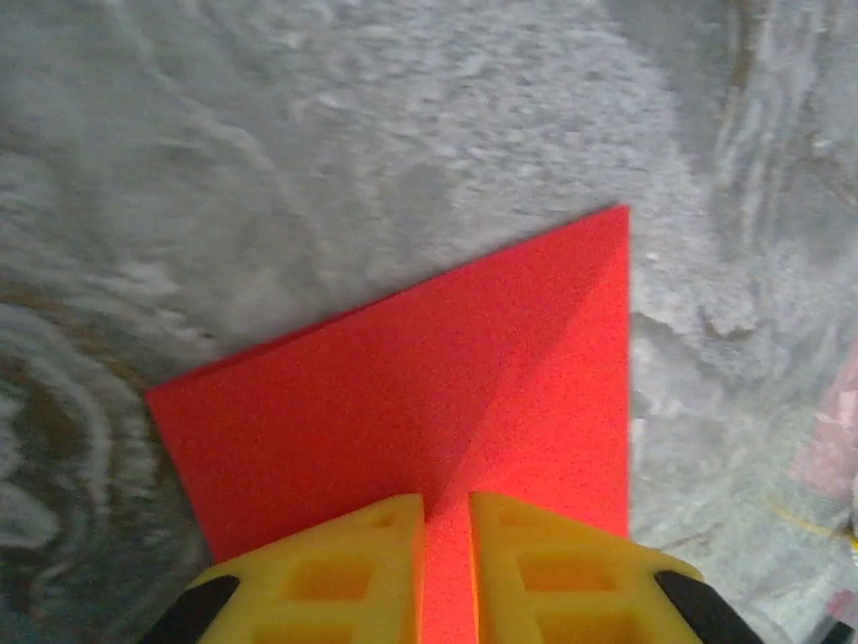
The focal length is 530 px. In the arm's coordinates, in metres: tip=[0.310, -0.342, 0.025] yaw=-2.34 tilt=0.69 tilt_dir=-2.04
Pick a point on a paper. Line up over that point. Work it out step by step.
Paper: pixel (402, 388)
Where the gripper would land: (425, 507)
Offset right in the picture ~ -0.005 m
Offset up in the picture ~ 0.025 m
Picture right, in the arm's axes = (cos(yaw), sin(yaw)) = (cos(-2.34), sin(-2.34)) = (-0.696, -0.718)
Picture up, in the arm's axes = (-sin(yaw), cos(yaw)) = (0.718, -0.696)
Move = offset right * picture right + offset up * picture up = -0.005 * (-0.696, -0.718) + 0.025 * (0.718, -0.696) = (0.021, -0.014) m
New position = tip + move = (0.310, -0.342) + (0.021, -0.014) = (0.331, -0.356) m
Distance to move = sqrt(0.021**2 + (-0.014)**2) = 0.025 m
Lined up to begin with (within 0.02 m)? 0.025 >= 0.02, so no
